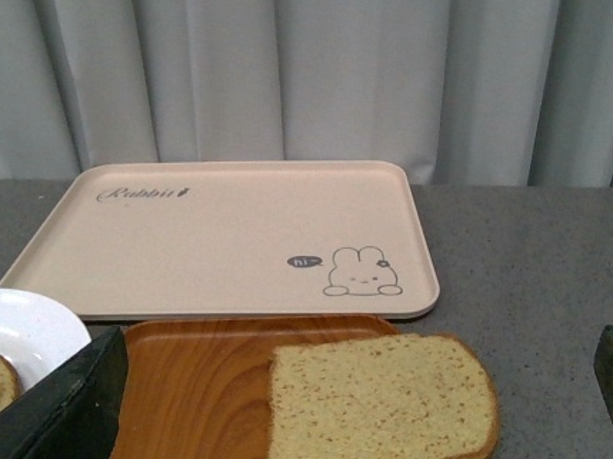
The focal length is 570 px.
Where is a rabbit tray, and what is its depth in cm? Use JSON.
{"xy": [146, 240], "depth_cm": 56.4}
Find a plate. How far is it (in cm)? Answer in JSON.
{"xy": [22, 326], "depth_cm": 43.1}
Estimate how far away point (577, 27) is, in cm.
59.9
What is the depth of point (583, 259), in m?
0.54
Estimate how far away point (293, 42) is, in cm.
59.5
